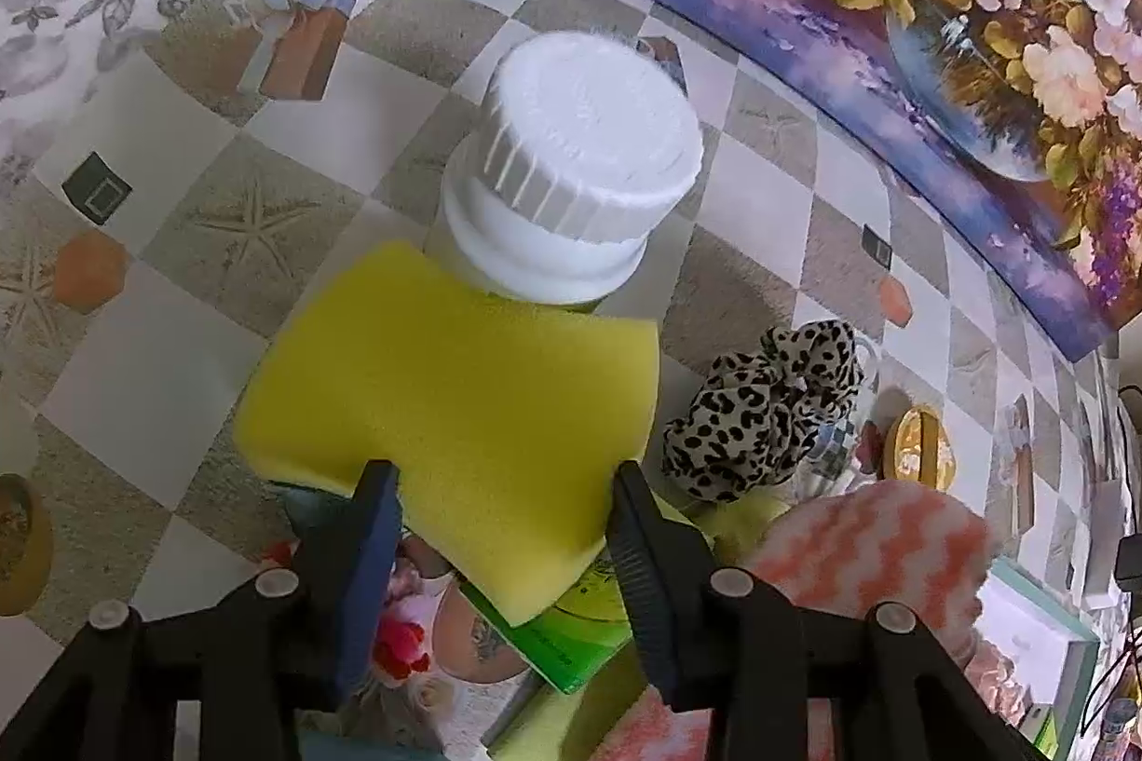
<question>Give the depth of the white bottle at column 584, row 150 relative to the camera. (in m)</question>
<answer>0.112 m.</answer>
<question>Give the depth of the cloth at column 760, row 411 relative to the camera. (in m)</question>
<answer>0.167 m.</answer>
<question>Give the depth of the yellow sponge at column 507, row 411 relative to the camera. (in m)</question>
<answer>0.126 m.</answer>
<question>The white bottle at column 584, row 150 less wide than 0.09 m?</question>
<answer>Yes.</answer>
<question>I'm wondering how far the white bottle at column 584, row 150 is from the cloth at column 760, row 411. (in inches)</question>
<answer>4.2 in.</answer>
